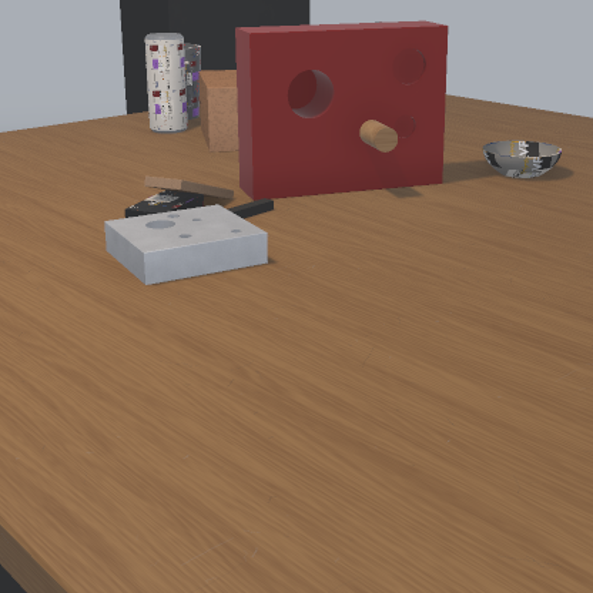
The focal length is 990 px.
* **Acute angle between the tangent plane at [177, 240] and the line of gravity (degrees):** 87
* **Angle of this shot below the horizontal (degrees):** 21
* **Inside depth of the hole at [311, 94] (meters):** 0.058
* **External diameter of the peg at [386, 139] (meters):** 0.026
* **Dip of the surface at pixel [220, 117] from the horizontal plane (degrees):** 90
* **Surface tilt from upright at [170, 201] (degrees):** 89
